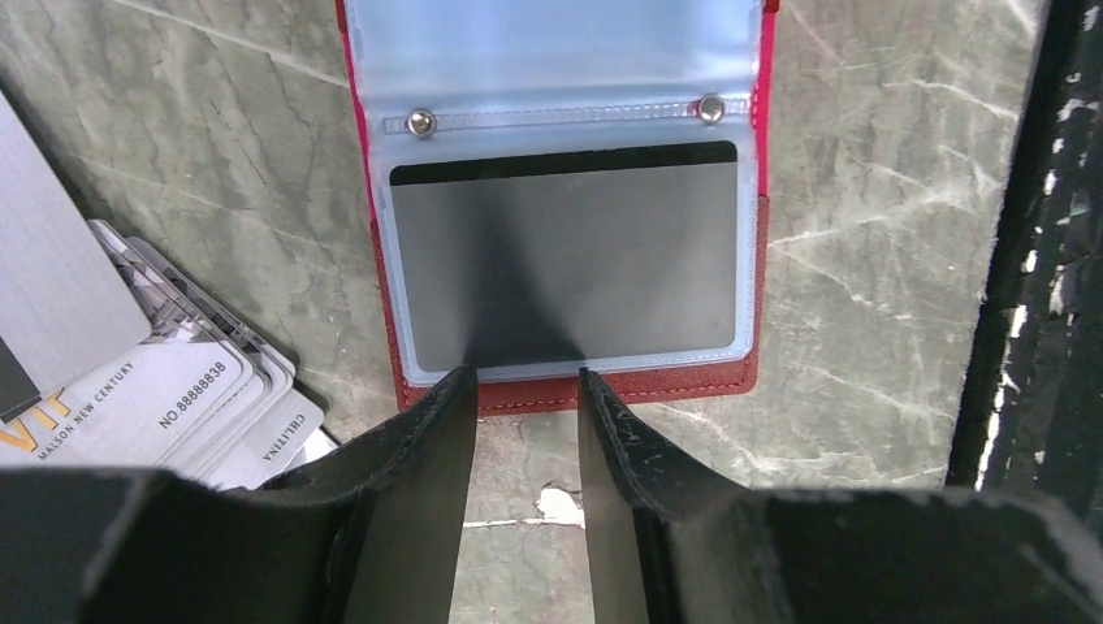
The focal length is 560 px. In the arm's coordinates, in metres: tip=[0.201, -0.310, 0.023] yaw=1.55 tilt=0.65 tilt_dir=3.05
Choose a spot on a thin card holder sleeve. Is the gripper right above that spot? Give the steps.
Thin card holder sleeve: at (553, 159)
Spot straight below the gripper: (527, 376)
Offset right in the image ≈ 0.007 m
Offset up in the image ≈ 0.057 m
Image right, in the arm's axes = (cos(yaw), sin(yaw)) = (cos(1.55), sin(1.55)) = (0.021, 1.000)
Image up, in the arm's axes = (-sin(yaw), cos(yaw)) = (-1.000, 0.021)
Move = offset right × image right + offset up × image up = 0.007 × (0.021, 1.000) + 0.057 × (-1.000, 0.021) = (-0.057, 0.008) m
New position = tip + move = (0.201, -0.310) + (-0.057, 0.008) = (0.144, -0.302) m
Length of the move = √((-0.057)² + 0.008²) = 0.058 m
Lined up (within 0.02 m)? 0.058 ≥ 0.02, so no
